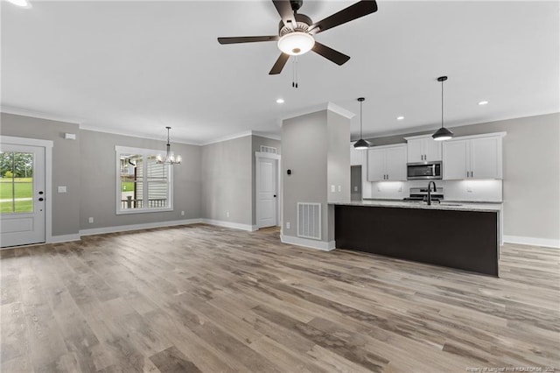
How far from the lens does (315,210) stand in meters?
5.03

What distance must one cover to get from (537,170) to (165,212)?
950 centimetres

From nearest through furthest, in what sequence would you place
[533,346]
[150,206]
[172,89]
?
[533,346], [172,89], [150,206]

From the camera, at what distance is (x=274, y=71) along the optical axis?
271cm

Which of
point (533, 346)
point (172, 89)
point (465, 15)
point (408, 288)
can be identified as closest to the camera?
point (533, 346)

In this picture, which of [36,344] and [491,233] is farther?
[491,233]

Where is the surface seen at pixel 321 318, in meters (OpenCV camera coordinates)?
(0.39, 1.23, 2.32)

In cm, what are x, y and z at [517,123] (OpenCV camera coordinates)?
(520, -139, 545)

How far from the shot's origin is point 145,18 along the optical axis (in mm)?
2381

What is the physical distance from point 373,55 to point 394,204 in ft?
8.07

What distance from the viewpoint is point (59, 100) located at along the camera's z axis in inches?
179

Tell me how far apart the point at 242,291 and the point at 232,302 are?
0.31 metres

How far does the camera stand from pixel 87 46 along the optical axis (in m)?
2.85

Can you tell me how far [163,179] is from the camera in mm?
7934

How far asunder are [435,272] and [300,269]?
193cm

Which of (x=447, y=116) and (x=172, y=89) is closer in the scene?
(x=172, y=89)

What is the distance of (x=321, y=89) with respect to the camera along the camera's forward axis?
4109mm

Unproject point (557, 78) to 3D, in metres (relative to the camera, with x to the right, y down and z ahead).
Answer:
(4.08, -1.59, 3.66)

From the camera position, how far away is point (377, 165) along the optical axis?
7.18 metres

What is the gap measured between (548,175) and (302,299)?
6015 millimetres

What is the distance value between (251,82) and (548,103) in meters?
5.63

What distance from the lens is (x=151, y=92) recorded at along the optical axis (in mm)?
4207

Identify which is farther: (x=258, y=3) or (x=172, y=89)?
(x=172, y=89)
